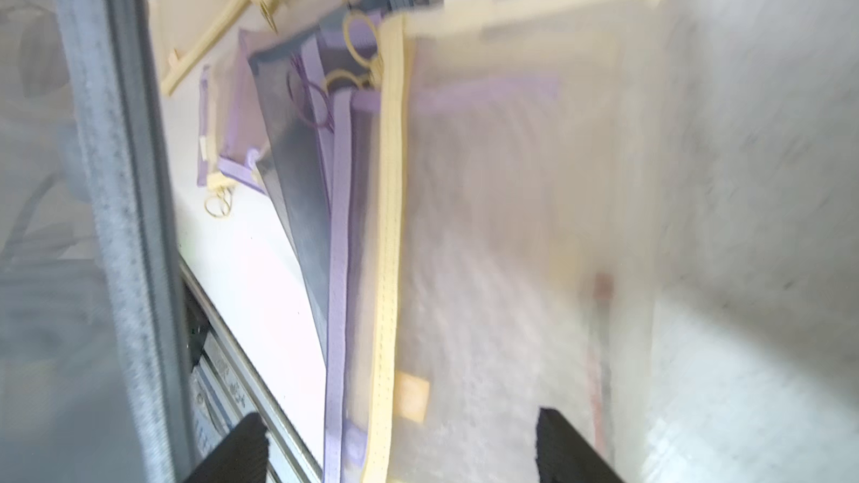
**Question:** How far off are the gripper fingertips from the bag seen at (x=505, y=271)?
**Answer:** 4.4 in

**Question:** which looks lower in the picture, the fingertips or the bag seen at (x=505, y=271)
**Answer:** the fingertips

